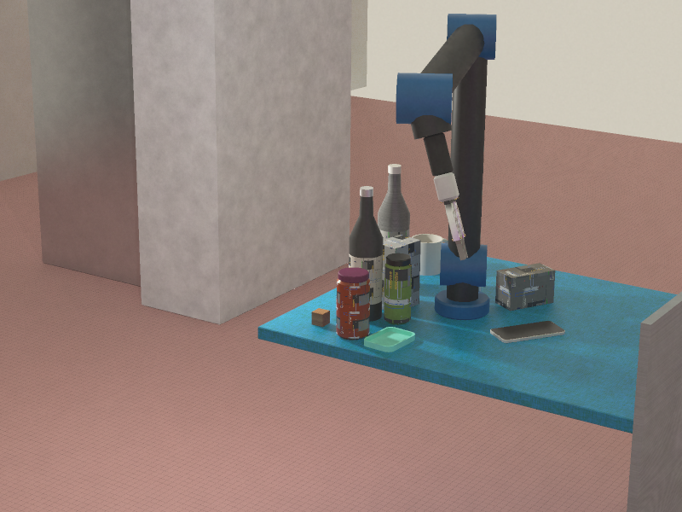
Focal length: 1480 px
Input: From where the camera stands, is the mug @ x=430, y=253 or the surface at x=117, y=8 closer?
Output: It looks like the mug @ x=430, y=253 is nearer.
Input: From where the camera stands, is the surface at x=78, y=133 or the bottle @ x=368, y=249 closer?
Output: It looks like the bottle @ x=368, y=249 is nearer.
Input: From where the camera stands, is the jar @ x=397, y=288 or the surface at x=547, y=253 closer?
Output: It looks like the jar @ x=397, y=288 is nearer.
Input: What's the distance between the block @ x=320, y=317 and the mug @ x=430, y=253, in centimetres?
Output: Straight line: 44 centimeters.
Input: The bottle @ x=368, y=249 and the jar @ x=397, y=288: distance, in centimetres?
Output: The distance is about 11 centimeters.
